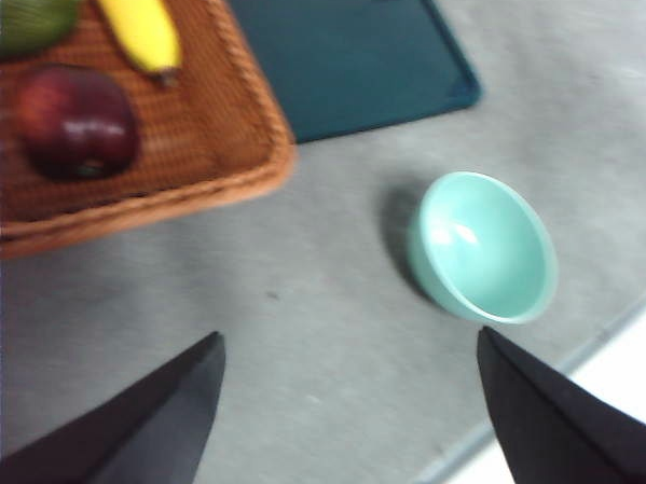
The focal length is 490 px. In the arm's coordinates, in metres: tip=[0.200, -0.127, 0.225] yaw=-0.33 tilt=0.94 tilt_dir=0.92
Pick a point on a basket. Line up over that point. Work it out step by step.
Basket: at (217, 150)
Going straight down, the gripper lands at: (219, 436)
Gap right in the picture ≈ -0.029 m
Gap up in the picture ≈ 0.183 m
Picture right, in the arm's axes = (cos(yaw), sin(yaw)) = (cos(-0.33), sin(-0.33)) = (0.946, -0.324)
Picture up, in the arm's axes = (-sin(yaw), cos(yaw)) = (0.324, 0.946)
Move = gap right * picture right + gap up * picture up = -0.029 * (0.946, -0.324) + 0.183 * (0.324, 0.946) = (0.032, 0.183) m
New position = tip + move = (0.200, -0.127) + (0.032, 0.183) = (0.232, 0.056) m
Distance to move = sqrt(0.032^2 + 0.183^2) = 0.186 m
Lined up to begin with (within 0.02 m)? 0.186 >= 0.02, so no
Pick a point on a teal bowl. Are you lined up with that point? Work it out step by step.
Teal bowl: at (484, 247)
Going straight down, the gripper lands at: (219, 436)
Gap right in the picture ≈ 0.206 m
Gap up in the picture ≈ 0.158 m
Picture right, in the arm's axes = (cos(yaw), sin(yaw)) = (cos(-0.33), sin(-0.33)) = (0.946, -0.324)
Picture up, in the arm's axes = (-sin(yaw), cos(yaw)) = (0.324, 0.946)
Move = gap right * picture right + gap up * picture up = 0.206 * (0.946, -0.324) + 0.158 * (0.324, 0.946) = (0.246, 0.083) m
New position = tip + move = (0.200, -0.127) + (0.246, 0.083) = (0.446, -0.044) m
Distance to move = sqrt(0.246^2 + 0.083^2) = 0.260 m
Lined up (within 0.02 m)? 0.260 >= 0.02, so no
